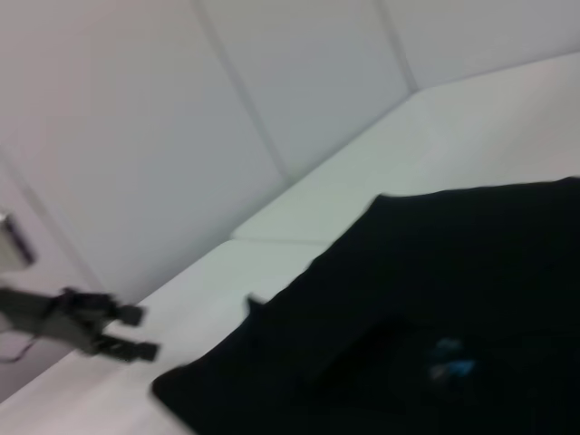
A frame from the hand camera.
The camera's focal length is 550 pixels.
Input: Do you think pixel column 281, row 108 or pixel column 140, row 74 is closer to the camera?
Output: pixel column 140, row 74
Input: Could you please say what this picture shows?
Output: It is a blurry, tilted view of a large piece of black fabric-like material on a white surface, with a dark gripper at the left and pale wall panels behind.
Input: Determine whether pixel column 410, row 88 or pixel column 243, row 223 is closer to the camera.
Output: pixel column 243, row 223
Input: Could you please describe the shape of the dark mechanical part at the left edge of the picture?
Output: It is a forked shape with two blocky prongs.
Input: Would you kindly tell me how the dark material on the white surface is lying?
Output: Spread out, mostly flat
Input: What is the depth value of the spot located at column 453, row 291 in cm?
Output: 49.6 cm
